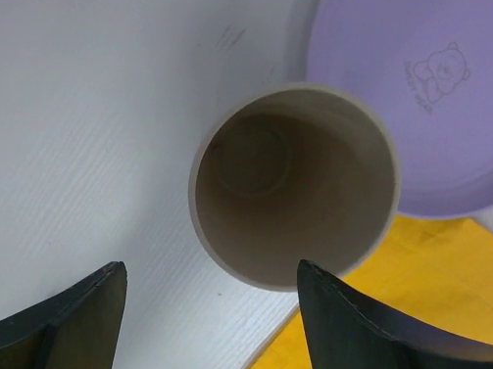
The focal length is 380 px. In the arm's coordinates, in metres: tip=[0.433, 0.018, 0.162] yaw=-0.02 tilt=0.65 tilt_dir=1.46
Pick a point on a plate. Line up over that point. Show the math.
Plate: at (425, 55)
Going straight down, the gripper lands at: (208, 262)
Error right in the image ≈ 0.158 m
Error up in the image ≈ 0.106 m
Image right, in the arm's axes = (cos(yaw), sin(yaw)) = (cos(-0.02), sin(-0.02)) = (1.000, -0.020)
Image up, in the arm's axes = (-sin(yaw), cos(yaw)) = (0.020, 1.000)
Move = error right · image right + error up · image up = 0.158 · (1.000, -0.020) + 0.106 · (0.020, 1.000) = (0.160, 0.103) m
New position = tip + move = (0.433, 0.018) + (0.160, 0.103) = (0.593, 0.121) m
Distance to move = √(0.160² + 0.103²) = 0.190 m
Lined up already (within 0.02 m)? 0.190 ≥ 0.02, so no
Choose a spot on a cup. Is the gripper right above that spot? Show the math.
Cup: at (295, 178)
Going straight down, the gripper lands at: (208, 262)
Error right in the image ≈ 0.066 m
Error up in the image ≈ 0.022 m
Image right, in the arm's axes = (cos(yaw), sin(yaw)) = (cos(-0.02), sin(-0.02)) = (1.000, -0.020)
Image up, in the arm's axes = (-sin(yaw), cos(yaw)) = (0.020, 1.000)
Move = error right · image right + error up · image up = 0.066 · (1.000, -0.020) + 0.022 · (0.020, 1.000) = (0.066, 0.021) m
New position = tip + move = (0.433, 0.018) + (0.066, 0.021) = (0.499, 0.039) m
Distance to move = √(0.066² + 0.021²) = 0.069 m
Lined up (within 0.02 m)? 0.069 ≥ 0.02, so no
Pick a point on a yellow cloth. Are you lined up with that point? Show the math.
Yellow cloth: at (445, 273)
Going straight down, the gripper lands at: (208, 262)
Error right in the image ≈ 0.197 m
Error up in the image ≈ -0.057 m
Image right, in the arm's axes = (cos(yaw), sin(yaw)) = (cos(-0.02), sin(-0.02)) = (1.000, -0.020)
Image up, in the arm's axes = (-sin(yaw), cos(yaw)) = (0.020, 1.000)
Move = error right · image right + error up · image up = 0.197 · (1.000, -0.020) + (-0.057) · (0.020, 1.000) = (0.196, -0.061) m
New position = tip + move = (0.433, 0.018) + (0.196, -0.061) = (0.629, -0.043) m
Distance to move = √(0.196² + (-0.061)²) = 0.205 m
Lined up (within 0.02 m)? 0.205 ≥ 0.02, so no
